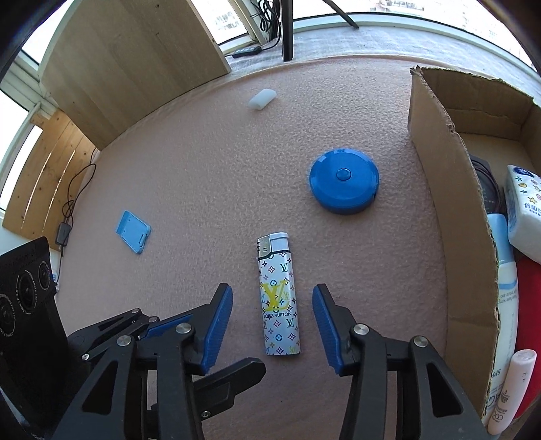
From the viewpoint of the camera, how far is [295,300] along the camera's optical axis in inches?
5.03

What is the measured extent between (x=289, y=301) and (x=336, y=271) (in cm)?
3.6

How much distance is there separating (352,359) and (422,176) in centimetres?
13.6

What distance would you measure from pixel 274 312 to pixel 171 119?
350 millimetres

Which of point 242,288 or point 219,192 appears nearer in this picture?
point 242,288

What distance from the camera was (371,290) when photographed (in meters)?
0.117

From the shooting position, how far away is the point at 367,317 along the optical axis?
4.43 inches

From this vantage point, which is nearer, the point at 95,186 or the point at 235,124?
the point at 235,124

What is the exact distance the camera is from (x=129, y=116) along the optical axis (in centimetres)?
37.4

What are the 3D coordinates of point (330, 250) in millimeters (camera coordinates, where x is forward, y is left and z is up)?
(135, -39, -10)

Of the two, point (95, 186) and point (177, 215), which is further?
point (95, 186)

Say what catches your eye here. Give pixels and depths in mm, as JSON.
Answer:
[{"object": "open cardboard box", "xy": [449, 203], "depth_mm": 85}, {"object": "small white case", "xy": [262, 98], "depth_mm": 199}, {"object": "blue round case", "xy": [344, 180], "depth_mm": 132}, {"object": "light-blue flat stand", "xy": [133, 232], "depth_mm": 224}, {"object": "mat", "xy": [202, 169], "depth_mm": 209}, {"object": "white patterned lighter", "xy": [278, 298], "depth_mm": 128}]

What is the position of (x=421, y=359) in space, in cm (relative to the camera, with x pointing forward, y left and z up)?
(5.2, -5.6, -4.6)

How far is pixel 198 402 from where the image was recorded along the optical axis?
66 millimetres

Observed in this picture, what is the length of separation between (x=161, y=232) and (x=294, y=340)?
17.5 centimetres

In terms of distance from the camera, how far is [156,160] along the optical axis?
0.264 m

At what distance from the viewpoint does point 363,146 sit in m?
0.148

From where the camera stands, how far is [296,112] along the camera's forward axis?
18.6 cm
